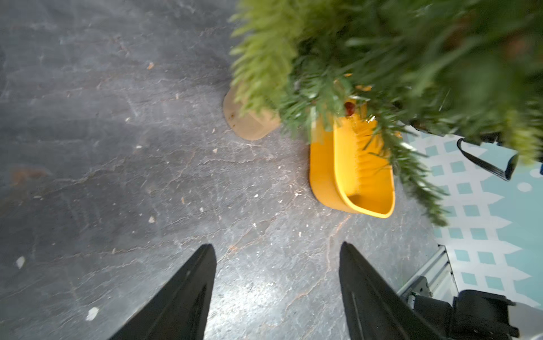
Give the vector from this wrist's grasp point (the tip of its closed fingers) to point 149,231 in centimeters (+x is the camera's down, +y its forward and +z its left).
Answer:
(0.9, 8.5, 11.8)

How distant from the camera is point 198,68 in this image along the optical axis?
0.255m

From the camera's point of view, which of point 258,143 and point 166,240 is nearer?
point 166,240

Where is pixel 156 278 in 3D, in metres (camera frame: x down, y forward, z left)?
(0.098, 0.175, 0.108)

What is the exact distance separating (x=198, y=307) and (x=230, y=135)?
20.0 centimetres

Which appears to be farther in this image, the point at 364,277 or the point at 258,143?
the point at 258,143

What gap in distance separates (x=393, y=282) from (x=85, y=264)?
510 millimetres

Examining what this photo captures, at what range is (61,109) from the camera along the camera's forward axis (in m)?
0.165

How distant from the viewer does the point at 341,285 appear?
92 mm

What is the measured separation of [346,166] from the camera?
0.401m

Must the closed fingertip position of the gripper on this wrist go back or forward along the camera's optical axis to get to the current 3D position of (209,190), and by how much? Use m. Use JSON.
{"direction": "forward", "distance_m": 0.127}

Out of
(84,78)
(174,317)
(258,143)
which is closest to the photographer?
(174,317)

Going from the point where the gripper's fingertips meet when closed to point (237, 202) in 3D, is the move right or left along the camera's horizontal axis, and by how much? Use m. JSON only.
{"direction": "left", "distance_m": 0.045}

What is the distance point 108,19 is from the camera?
206 mm

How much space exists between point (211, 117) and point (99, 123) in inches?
4.33

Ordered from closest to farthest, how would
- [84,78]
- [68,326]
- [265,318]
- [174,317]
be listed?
[174,317] → [68,326] → [84,78] → [265,318]

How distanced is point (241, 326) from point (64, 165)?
223 mm

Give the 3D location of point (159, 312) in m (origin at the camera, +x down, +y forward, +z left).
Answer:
(0.044, 0.061, 0.036)

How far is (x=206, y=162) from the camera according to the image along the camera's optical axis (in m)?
0.229

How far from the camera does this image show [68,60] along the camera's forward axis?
0.177 metres

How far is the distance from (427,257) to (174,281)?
0.698 meters

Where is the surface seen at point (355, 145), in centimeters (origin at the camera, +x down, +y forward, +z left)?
(-4.3, 43.7, -19.0)

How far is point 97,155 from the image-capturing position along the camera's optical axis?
172mm

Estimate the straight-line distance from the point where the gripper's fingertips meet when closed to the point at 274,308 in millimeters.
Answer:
182

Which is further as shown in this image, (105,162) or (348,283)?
(105,162)

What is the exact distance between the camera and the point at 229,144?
25.4 centimetres

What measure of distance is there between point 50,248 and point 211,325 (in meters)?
0.149
